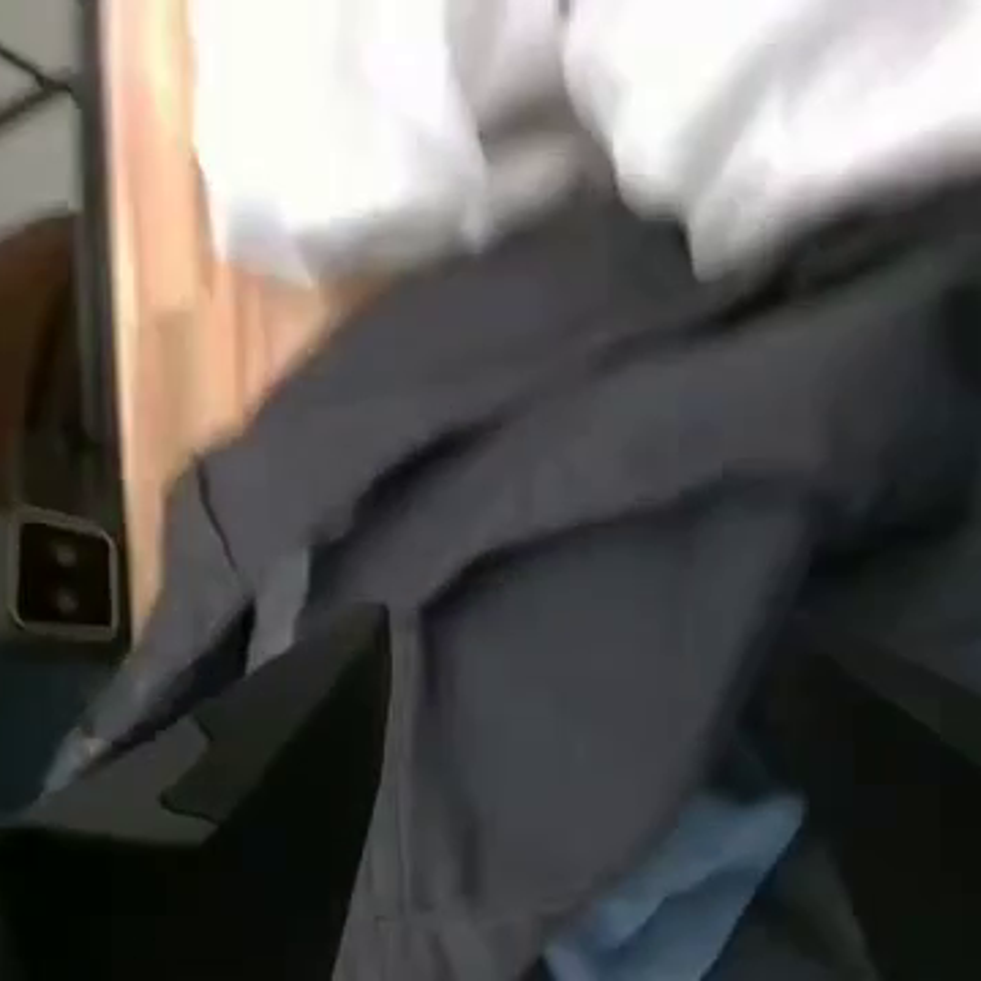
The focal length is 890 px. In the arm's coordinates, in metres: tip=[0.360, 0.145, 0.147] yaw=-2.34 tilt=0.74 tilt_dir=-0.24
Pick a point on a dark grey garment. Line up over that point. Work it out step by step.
Dark grey garment: at (668, 519)
Where the gripper would land: (693, 671)
Offset right in the image ≈ -0.004 m
Offset up in the image ≈ 0.029 m
Image right, in the arm's axes = (cos(yaw), sin(yaw)) = (cos(-2.34), sin(-2.34)) = (-0.696, -0.718)
Image up, in the arm's axes = (-sin(yaw), cos(yaw)) = (0.718, -0.696)
Move = offset right × image right + offset up × image up = -0.004 × (-0.696, -0.718) + 0.029 × (0.718, -0.696) = (0.024, -0.017) m
Target = tip + move = (0.360, 0.145) + (0.024, -0.017) = (0.384, 0.128) m
Length of the move = √(0.024² + (-0.017)²) = 0.029 m
Already lined up (within 0.02 m)? 0.029 ≥ 0.02, so no
